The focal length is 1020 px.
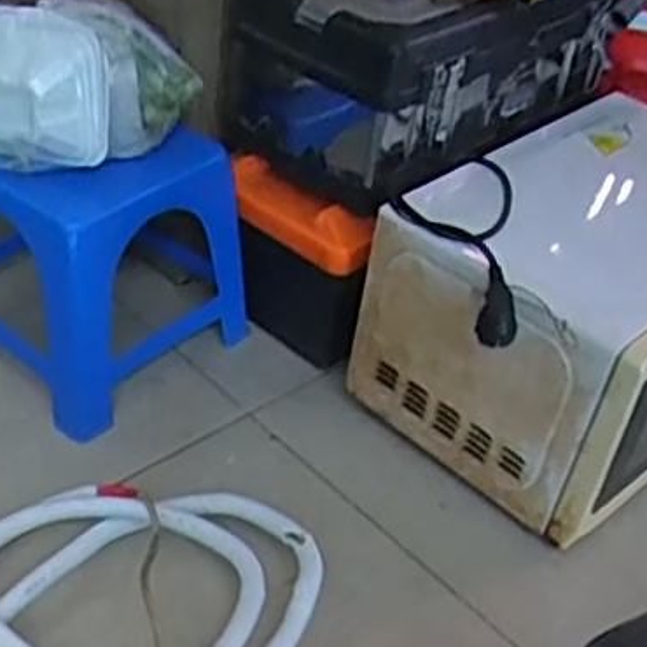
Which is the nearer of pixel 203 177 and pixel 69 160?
pixel 69 160

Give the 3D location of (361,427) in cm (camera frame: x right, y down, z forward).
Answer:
(4.1, 11.3, 110.6)

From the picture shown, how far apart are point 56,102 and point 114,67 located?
0.242 ft

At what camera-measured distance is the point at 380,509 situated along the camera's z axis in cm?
103.0

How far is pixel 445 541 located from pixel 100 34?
0.598 meters

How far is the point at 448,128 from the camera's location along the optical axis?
1.107m

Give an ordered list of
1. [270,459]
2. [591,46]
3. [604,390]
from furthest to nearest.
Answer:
[591,46] > [270,459] > [604,390]

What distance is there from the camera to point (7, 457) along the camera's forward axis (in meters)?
1.046

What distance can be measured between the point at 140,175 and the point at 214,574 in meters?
0.415

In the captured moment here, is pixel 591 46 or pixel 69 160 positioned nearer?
pixel 69 160

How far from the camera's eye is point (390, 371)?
1.067m

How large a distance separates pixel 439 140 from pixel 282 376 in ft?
1.041

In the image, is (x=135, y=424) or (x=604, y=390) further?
(x=135, y=424)

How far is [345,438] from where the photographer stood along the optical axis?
1.100m

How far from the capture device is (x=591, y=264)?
1.366 m

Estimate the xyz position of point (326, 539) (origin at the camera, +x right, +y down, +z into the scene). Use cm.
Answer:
(0.2, 19.9, 93.3)

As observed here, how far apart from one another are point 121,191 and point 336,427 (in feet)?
1.115

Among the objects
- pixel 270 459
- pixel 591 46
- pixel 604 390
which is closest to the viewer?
pixel 604 390

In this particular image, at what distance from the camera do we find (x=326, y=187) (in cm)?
111.2

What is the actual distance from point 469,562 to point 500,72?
54.7cm

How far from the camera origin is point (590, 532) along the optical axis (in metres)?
0.971

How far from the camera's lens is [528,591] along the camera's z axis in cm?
95.2

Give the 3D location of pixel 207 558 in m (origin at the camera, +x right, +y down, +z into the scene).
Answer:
(-0.104, 0.210, 0.899)
